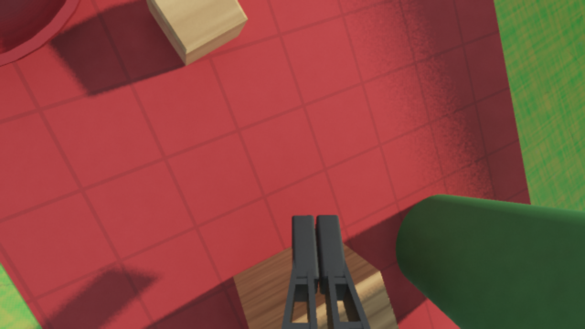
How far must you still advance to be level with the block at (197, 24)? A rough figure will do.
0.05 m.

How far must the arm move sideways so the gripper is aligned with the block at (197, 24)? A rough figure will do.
Left: 0.04 m.

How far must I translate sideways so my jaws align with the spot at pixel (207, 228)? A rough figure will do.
Left: 0.05 m.

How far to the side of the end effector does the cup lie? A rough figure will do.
Right: 0.07 m.

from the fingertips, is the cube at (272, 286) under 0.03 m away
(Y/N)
N.

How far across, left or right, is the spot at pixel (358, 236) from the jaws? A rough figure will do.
Right: 0.03 m.

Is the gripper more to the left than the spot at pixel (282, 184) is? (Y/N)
N.

